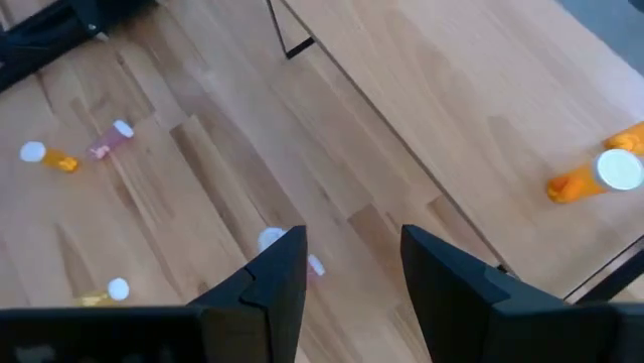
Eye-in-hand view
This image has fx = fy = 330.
[request] How far ahead along the tool axis is the orange bottle at <614, 174> from the TCP?
A: 0.027 metres
B: 0.050 metres
C: 0.094 metres
D: 0.174 metres
[reply] C
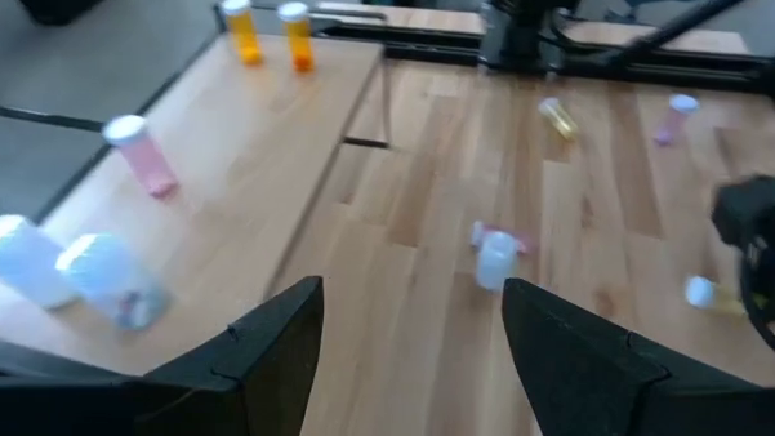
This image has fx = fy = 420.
[request] How far ahead along the tool axis is the white bottle at <98, 266> from the TCP?
A: 0.210 metres
B: 0.103 metres
C: 0.051 metres
D: 0.025 metres
[reply] B
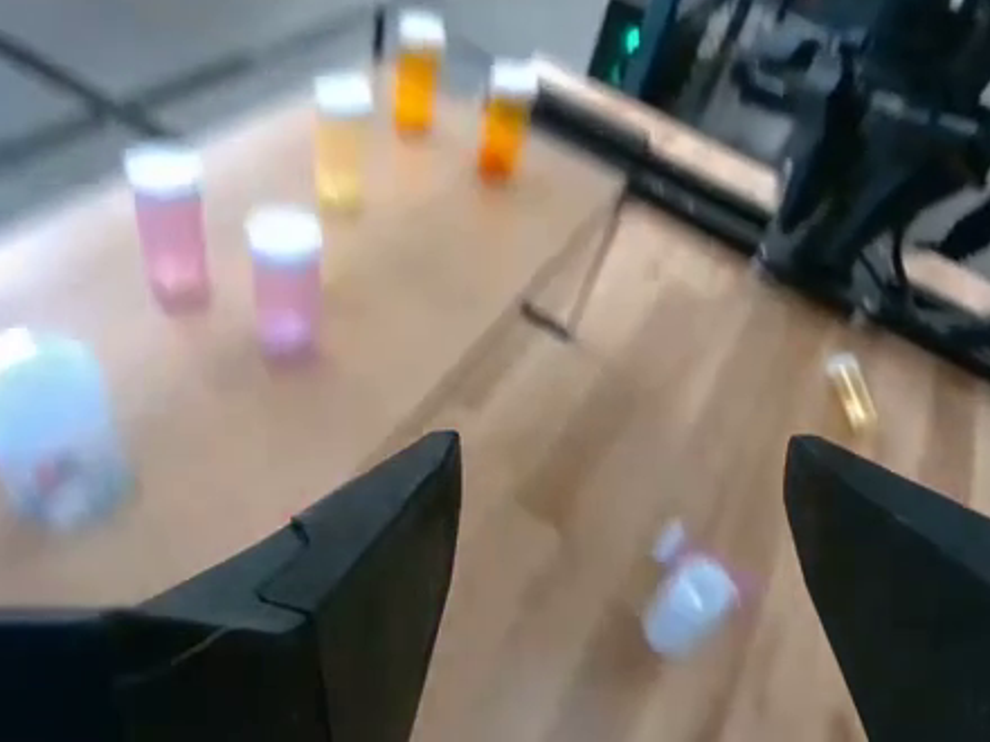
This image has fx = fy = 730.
[request] How far ahead along the tool axis is the pink bottle at <158, 165> from the TCP?
A: 0.393 metres
B: 0.088 metres
C: 0.186 metres
[reply] C
